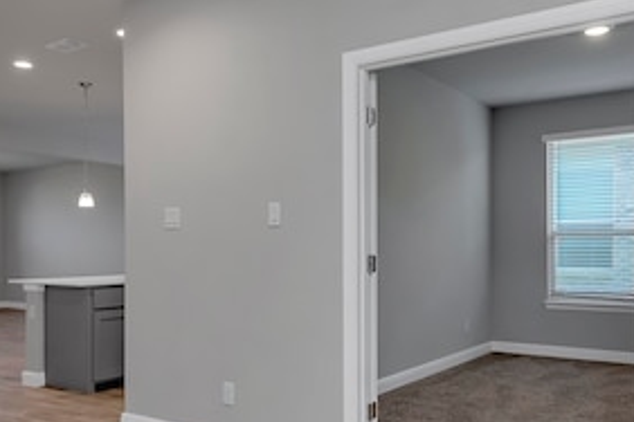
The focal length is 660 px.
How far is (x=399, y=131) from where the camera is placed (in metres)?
5.56

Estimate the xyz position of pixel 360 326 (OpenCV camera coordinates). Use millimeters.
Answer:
(202, 556, 3120)

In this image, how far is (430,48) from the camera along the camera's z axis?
300 cm

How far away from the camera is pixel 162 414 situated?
375cm

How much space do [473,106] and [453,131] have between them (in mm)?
593

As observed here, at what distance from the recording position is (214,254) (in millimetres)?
3612

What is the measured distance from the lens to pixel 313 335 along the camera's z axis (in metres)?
3.23

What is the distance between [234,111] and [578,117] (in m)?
4.43

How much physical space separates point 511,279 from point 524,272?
16 centimetres

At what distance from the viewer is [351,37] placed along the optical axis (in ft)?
10.6

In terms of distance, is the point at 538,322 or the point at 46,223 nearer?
the point at 538,322

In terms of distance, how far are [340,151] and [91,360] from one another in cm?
309

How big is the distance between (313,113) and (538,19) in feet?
3.58

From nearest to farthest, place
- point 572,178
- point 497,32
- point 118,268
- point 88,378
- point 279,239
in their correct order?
1. point 497,32
2. point 279,239
3. point 88,378
4. point 572,178
5. point 118,268

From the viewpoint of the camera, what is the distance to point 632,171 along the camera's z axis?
6.69 metres

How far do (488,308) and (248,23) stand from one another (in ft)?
15.1

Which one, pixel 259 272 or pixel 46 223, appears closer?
pixel 259 272

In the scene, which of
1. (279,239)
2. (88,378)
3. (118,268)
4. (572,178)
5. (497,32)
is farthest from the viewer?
(118,268)

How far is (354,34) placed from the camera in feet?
10.6

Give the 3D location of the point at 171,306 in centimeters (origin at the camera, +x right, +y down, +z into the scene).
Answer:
(-85, 56, 377)

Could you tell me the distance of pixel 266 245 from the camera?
11.3ft

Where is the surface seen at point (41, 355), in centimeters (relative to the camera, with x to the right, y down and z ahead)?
(-235, 124, 543)

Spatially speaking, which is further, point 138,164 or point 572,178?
point 572,178
